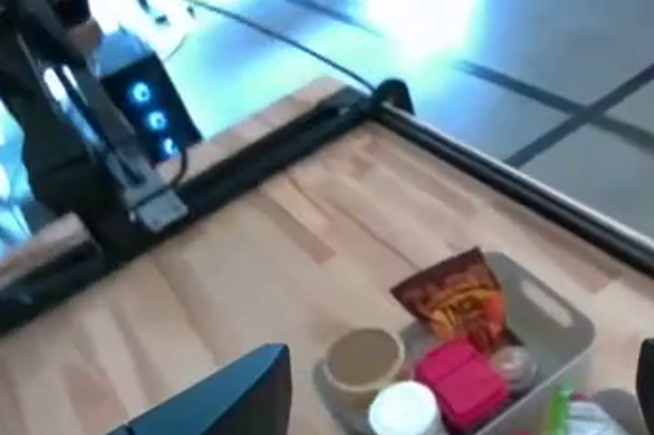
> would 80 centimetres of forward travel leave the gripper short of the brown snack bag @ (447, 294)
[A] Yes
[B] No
[B] No
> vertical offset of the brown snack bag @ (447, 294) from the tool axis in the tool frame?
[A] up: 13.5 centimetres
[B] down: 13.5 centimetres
[B] down: 13.5 centimetres
